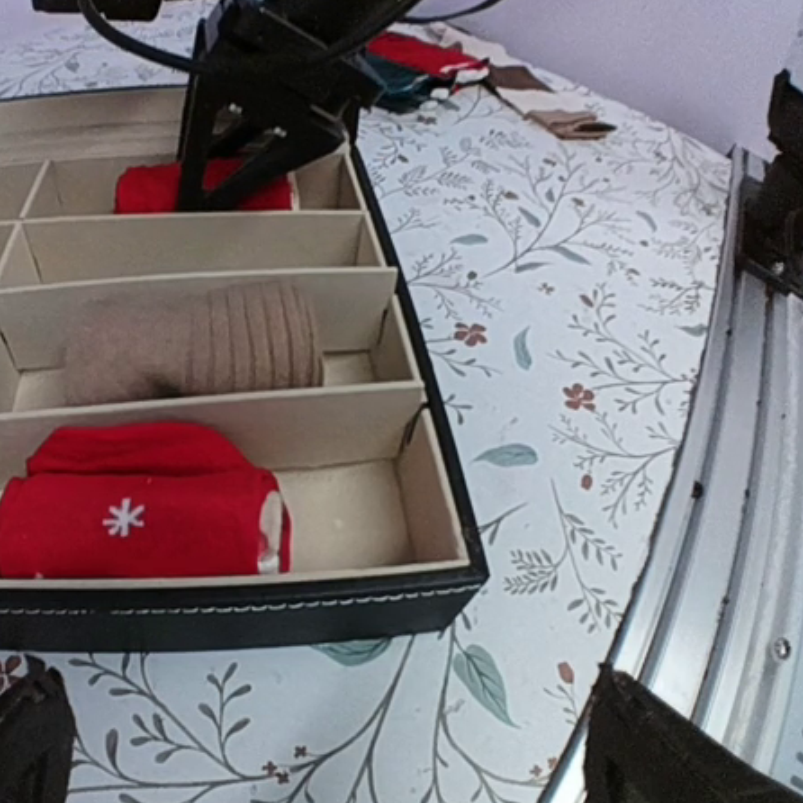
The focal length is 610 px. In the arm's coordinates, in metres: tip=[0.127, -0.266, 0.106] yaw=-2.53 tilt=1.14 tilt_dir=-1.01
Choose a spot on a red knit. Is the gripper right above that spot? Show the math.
Red knit: pixel (146, 188)
Spot straight below the gripper: (288, 768)
Error right in the image ≈ -0.079 m
Error up in the image ≈ 0.227 m
Image right, in the arm's axes = (cos(yaw), sin(yaw)) = (cos(-2.53), sin(-2.53)) = (-0.819, -0.574)
Image up, in the arm's axes = (-sin(yaw), cos(yaw)) = (0.574, -0.819)
Move = error right * image right + error up * image up = -0.079 * (-0.819, -0.574) + 0.227 * (0.574, -0.819) = (0.195, -0.141) m
New position = tip + move = (0.127, -0.266) + (0.195, -0.141) = (0.322, -0.407) m
Length of the move = sqrt(0.195^2 + (-0.141)^2) = 0.241 m
Lined up (within 0.02 m)? 0.241 >= 0.02, so no
